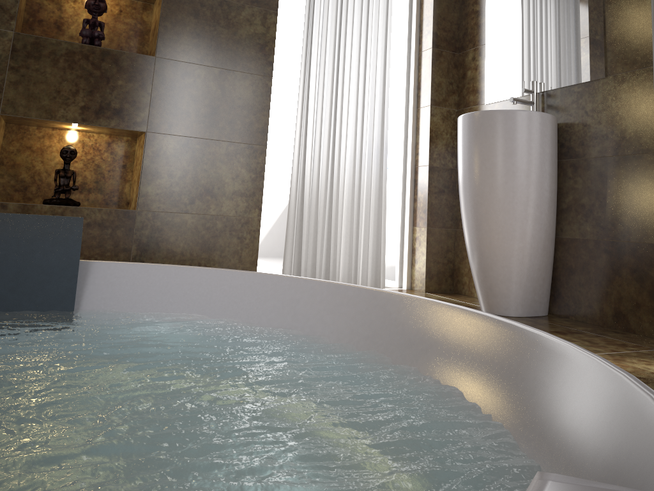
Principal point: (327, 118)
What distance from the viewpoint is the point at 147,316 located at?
57.9 inches

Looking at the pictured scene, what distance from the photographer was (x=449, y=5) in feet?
11.3

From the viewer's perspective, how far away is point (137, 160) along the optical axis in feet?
8.73

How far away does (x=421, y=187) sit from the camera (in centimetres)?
325

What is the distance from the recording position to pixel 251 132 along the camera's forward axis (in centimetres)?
276

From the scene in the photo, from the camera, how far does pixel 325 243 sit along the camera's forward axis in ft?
9.19

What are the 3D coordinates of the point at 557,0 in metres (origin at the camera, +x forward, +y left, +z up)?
(2.76, -1.15, 0.59)

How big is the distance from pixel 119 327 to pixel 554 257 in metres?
2.02

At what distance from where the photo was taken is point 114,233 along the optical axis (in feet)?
7.93

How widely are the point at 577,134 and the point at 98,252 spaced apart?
221 centimetres

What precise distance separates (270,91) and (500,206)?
125cm

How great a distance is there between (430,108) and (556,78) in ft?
2.56

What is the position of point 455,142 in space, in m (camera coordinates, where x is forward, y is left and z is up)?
(3.32, -0.77, -0.15)

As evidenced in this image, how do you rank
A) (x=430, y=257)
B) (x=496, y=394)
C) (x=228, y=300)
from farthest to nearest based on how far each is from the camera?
1. (x=430, y=257)
2. (x=228, y=300)
3. (x=496, y=394)

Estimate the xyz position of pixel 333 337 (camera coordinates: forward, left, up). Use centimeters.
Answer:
(134, -1, -53)

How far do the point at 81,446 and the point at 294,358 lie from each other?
1.80 ft

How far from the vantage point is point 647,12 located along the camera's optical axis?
2322 mm

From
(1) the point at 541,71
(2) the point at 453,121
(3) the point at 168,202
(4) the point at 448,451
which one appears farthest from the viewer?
(2) the point at 453,121

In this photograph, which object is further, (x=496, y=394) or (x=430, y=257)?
(x=430, y=257)

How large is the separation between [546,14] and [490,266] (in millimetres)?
1306

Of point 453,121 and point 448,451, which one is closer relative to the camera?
point 448,451

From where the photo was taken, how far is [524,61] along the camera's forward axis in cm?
290

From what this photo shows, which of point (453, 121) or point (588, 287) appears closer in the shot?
point (588, 287)
